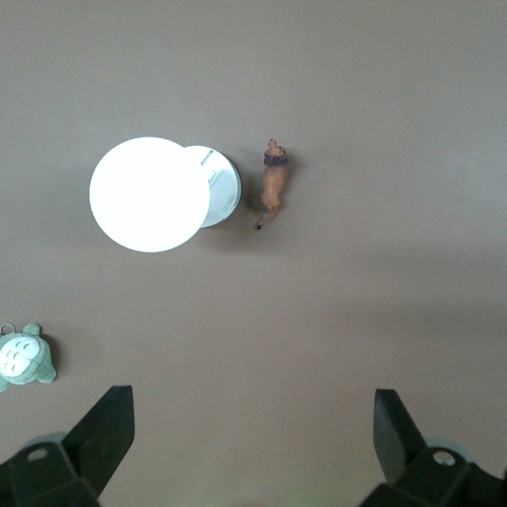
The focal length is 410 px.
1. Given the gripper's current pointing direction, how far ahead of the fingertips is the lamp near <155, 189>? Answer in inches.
9.8
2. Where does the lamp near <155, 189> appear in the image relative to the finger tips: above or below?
above
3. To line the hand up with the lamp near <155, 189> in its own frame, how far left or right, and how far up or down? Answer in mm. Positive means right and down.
(-113, -108)
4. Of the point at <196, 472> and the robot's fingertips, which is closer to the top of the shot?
the robot's fingertips
